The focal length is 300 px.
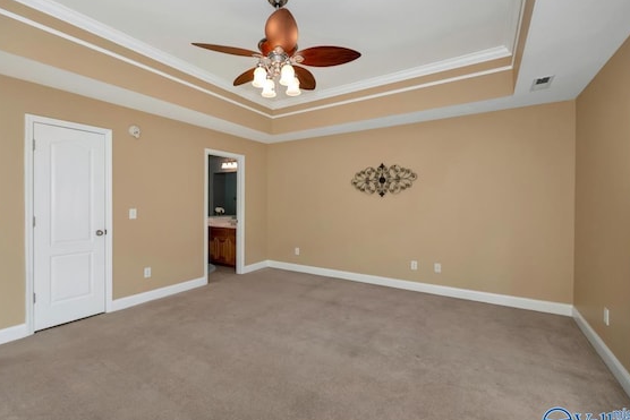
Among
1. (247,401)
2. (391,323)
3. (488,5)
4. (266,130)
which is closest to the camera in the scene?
(247,401)

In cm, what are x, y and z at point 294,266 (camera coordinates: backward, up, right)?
(-563, -107, -42)

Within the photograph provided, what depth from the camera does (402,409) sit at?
6.41 feet

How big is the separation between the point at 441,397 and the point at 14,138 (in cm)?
419

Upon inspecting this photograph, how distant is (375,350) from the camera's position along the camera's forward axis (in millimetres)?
2704

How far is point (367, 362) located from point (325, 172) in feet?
11.1

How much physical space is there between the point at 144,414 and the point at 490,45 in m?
4.43

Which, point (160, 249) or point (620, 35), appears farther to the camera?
point (160, 249)

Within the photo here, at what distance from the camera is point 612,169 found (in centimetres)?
253

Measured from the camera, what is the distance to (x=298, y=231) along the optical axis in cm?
556

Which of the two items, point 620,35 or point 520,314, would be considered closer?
point 620,35

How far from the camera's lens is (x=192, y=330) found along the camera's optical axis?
2.98 metres

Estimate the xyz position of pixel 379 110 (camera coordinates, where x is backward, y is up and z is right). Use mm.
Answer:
(-4116, 1359, 853)

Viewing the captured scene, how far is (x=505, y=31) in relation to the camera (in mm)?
2977

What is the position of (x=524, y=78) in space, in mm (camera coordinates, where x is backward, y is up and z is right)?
(-2994, 1265, 1993)

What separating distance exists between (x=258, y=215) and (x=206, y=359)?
11.3ft

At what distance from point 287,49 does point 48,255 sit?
312cm

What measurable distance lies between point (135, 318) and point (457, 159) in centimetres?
448

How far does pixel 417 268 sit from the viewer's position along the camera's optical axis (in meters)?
4.49

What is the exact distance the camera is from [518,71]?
9.48 feet

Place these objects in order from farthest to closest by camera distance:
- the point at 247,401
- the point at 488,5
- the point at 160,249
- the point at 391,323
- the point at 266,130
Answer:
the point at 266,130
the point at 160,249
the point at 391,323
the point at 488,5
the point at 247,401

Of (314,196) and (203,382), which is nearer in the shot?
(203,382)

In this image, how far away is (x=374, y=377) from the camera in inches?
90.2
